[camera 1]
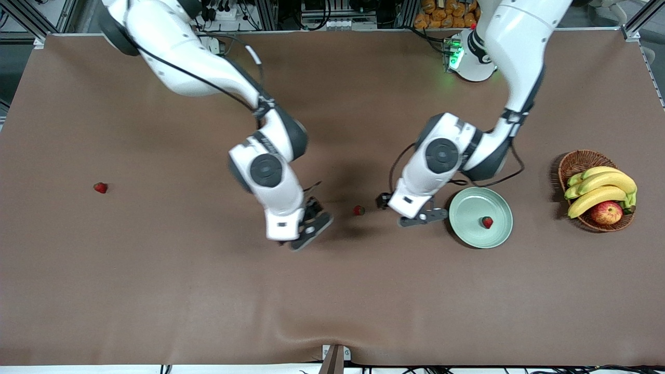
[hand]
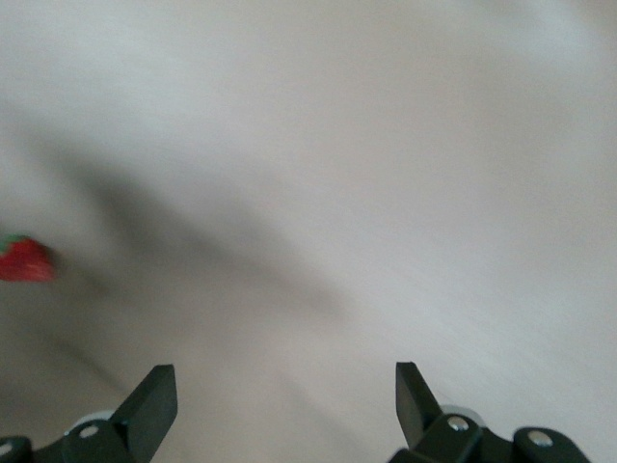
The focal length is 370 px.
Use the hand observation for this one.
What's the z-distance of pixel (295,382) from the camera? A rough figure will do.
26 centimetres

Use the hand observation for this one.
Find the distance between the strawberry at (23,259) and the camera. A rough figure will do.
25 centimetres

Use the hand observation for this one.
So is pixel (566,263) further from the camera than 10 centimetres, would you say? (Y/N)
Y

